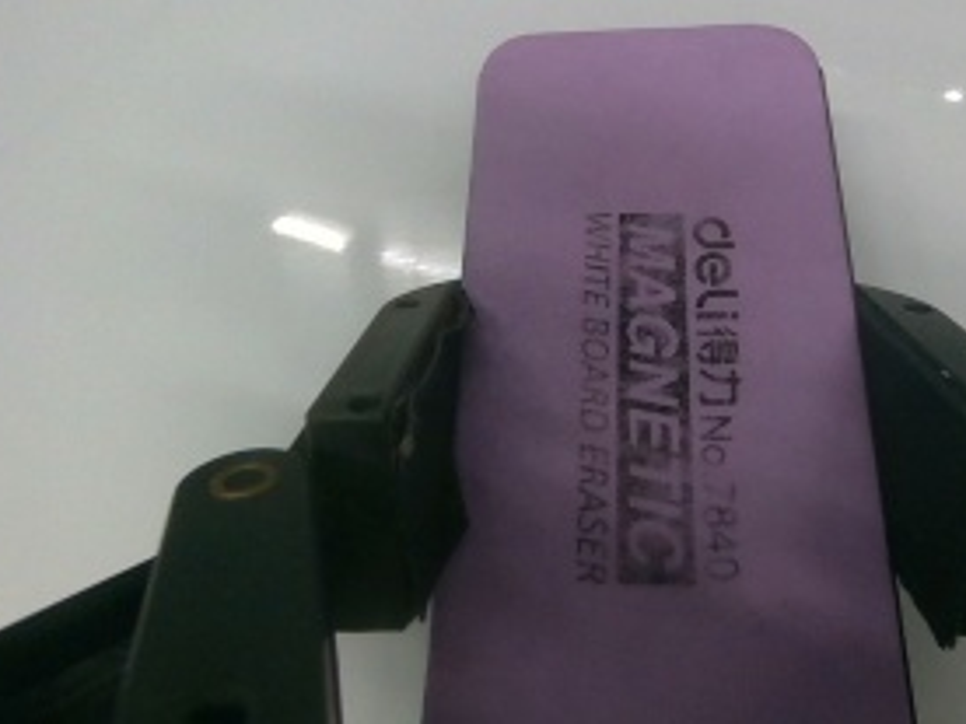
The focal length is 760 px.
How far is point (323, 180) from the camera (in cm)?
14.2
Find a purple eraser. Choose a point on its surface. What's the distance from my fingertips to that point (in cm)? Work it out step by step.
Where the fingertips would meet: at (636, 348), depth ~ 11.2 cm
Purple eraser: at (666, 592), depth ~ 7.6 cm
Ahead = object depth - fingertip depth = 7.6 - 11.2 = -3.6 cm
Right of the fingertips ~ 0.0 cm
Down from the fingertips ~ 2.3 cm
Distance = sqrt(ahead**2 + right**2 + down**2) = sqrt((-3.6)**2 + 0.0**2 + 2.3**2) = 4.3 cm
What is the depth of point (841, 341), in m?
0.084
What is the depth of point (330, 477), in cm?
6.9
